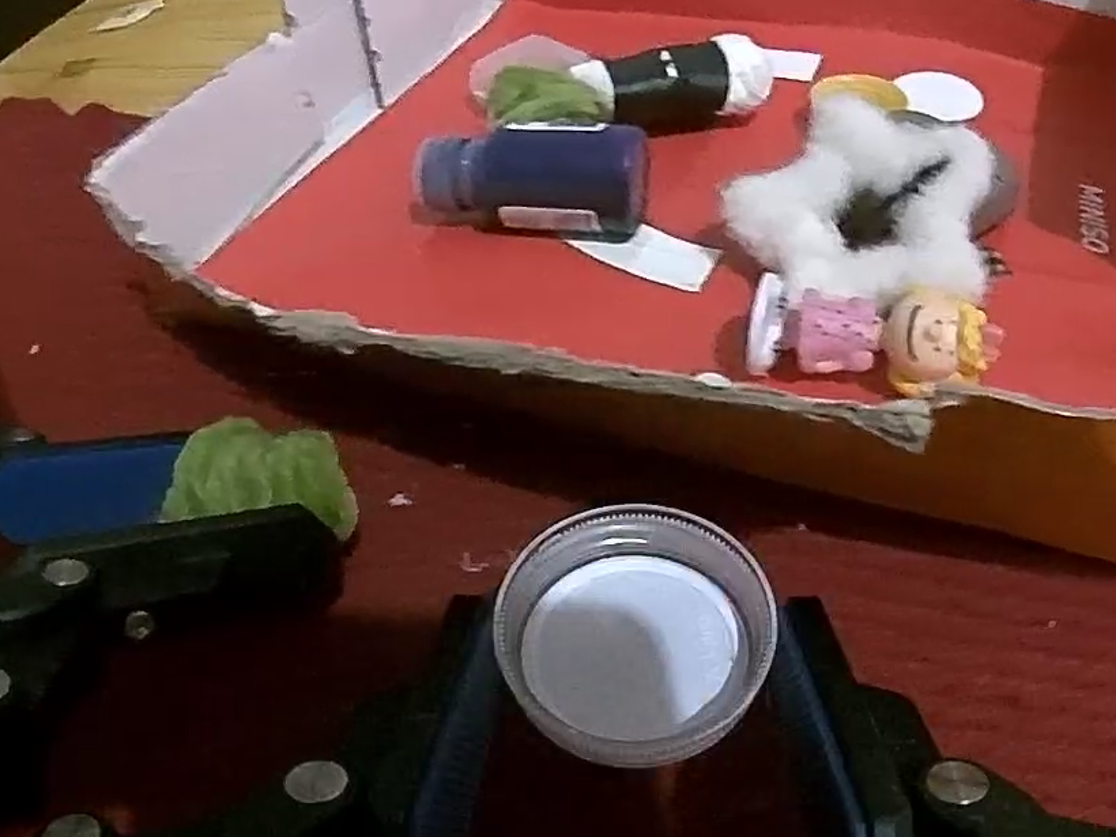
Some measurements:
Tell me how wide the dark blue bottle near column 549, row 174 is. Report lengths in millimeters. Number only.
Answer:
27
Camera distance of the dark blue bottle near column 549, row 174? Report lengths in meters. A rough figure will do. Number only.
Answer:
0.20
